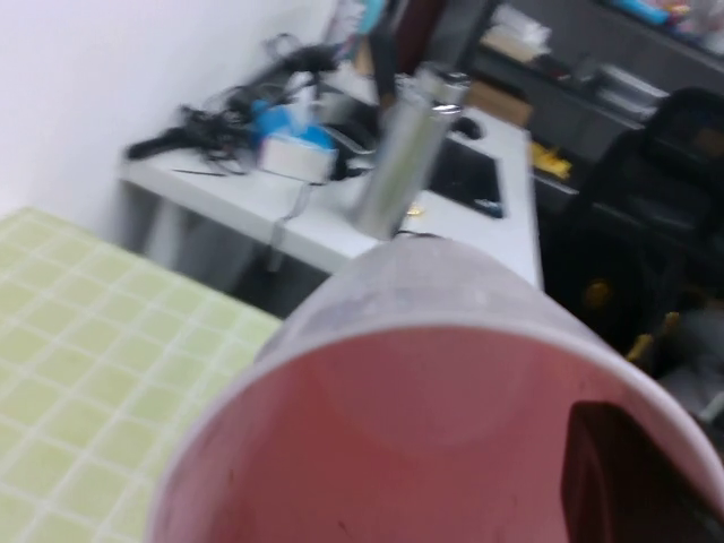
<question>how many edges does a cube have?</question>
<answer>12 edges</answer>
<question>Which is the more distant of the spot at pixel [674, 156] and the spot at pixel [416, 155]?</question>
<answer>The spot at pixel [674, 156] is deeper.</answer>
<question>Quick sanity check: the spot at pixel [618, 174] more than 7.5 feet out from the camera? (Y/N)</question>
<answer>N.</answer>
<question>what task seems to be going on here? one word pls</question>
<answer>Grasping</answer>
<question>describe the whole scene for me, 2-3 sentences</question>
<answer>A round, hollow object with a pale rim and a pinkish-red inside fills the lower part of the frame, with a dark gripper-like part at the lower right. Behind it, a white desk holds a silver cylinder, a blue and white tissue box, and a tangle of black cables. There's a pale yellow-green grid surface on the left and dark shelves and a black chair-like shape on the right.</answer>
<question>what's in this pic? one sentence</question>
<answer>A tilted, blurry view of a room with a cluttered white desk, with a big pinkish-red, pale-rimmed cup-like object right up close to the camera.</answer>
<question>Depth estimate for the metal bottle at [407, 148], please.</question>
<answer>2.8 feet.</answer>
